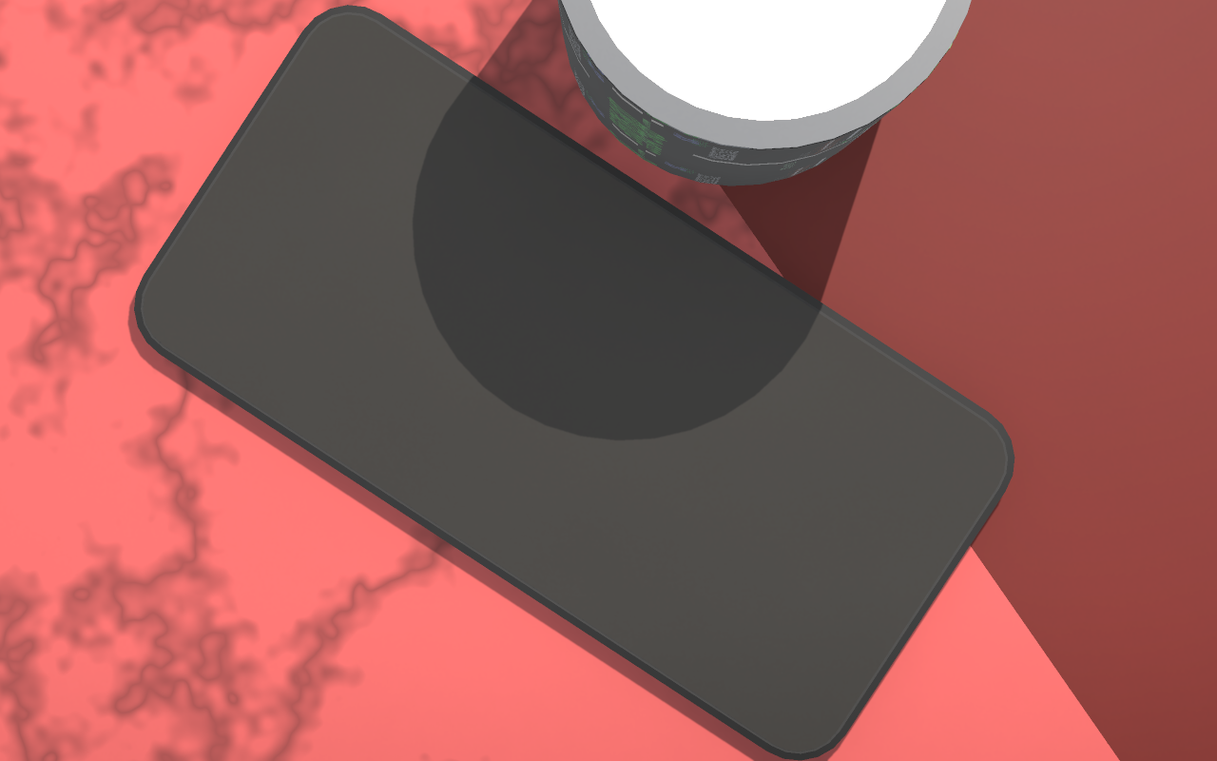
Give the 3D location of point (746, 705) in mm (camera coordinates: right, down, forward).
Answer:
(26, 62, 574)

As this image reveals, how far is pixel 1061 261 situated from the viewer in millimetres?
581

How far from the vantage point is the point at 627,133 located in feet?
1.762

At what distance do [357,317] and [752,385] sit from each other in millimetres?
76

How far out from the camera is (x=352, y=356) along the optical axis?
1.879ft

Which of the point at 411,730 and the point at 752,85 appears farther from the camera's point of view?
the point at 411,730

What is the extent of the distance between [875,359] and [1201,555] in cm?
7.4

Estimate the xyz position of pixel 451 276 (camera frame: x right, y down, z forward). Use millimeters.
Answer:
(-30, -20, 573)

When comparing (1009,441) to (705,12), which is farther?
(1009,441)

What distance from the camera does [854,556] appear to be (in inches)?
22.57

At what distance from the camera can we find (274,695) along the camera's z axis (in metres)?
0.582

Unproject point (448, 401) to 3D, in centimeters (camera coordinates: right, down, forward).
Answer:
(-3.0, 0.4, 57.3)

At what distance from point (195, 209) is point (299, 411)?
0.043m

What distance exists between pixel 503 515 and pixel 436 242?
53 millimetres

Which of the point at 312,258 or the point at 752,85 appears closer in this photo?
the point at 752,85

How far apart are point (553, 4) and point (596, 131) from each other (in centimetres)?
2.6

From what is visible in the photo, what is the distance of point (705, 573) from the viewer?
0.573 metres

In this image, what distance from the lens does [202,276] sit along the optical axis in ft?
1.879

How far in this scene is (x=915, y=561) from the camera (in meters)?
0.573

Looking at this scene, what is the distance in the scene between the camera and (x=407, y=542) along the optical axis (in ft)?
1.908

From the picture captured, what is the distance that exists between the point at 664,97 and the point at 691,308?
0.117 m
